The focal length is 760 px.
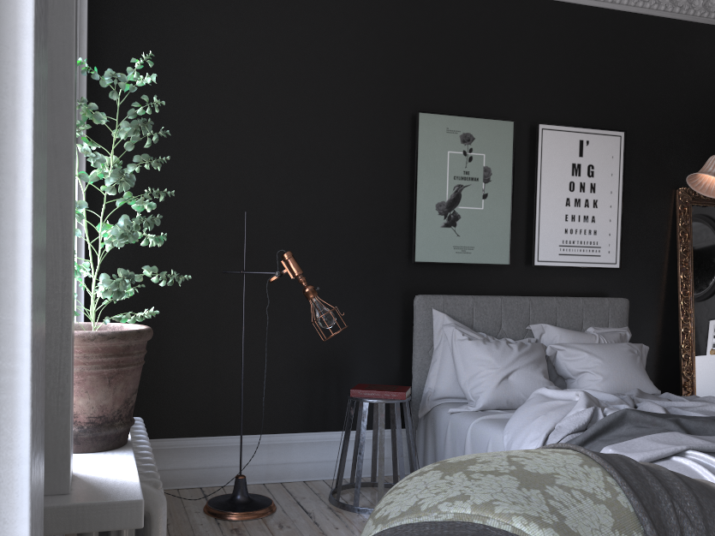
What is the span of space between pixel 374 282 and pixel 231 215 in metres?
1.11

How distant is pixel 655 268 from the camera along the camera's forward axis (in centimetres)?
615

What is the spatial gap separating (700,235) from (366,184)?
286 cm

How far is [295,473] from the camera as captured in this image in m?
5.13

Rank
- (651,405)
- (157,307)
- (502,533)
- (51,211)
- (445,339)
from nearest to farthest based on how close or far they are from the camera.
1. (502,533)
2. (51,211)
3. (651,405)
4. (157,307)
5. (445,339)

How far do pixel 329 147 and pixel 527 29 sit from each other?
1.80 meters

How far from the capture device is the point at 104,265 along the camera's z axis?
15.6 feet

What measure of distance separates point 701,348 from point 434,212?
2534mm

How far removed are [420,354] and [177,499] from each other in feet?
6.22

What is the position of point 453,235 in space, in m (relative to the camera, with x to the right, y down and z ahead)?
(0.69, -0.23, 5.51)

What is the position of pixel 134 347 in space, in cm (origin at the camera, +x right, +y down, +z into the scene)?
(-63, 22, 211)

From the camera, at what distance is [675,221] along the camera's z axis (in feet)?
20.4

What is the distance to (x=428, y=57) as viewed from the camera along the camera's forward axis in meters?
5.50

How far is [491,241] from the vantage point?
5614 millimetres

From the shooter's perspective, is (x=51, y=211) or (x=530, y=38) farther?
(x=530, y=38)

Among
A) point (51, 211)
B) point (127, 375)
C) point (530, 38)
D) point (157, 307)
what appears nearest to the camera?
point (51, 211)

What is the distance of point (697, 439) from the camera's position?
343cm

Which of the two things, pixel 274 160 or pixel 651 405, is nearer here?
pixel 651 405

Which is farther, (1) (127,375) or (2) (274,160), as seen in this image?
(2) (274,160)

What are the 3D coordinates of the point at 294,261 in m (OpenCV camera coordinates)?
(-0.37, -0.04, 4.43)

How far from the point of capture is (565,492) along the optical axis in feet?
3.60

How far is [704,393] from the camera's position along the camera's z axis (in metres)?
6.10

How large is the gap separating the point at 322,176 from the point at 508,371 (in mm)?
1804
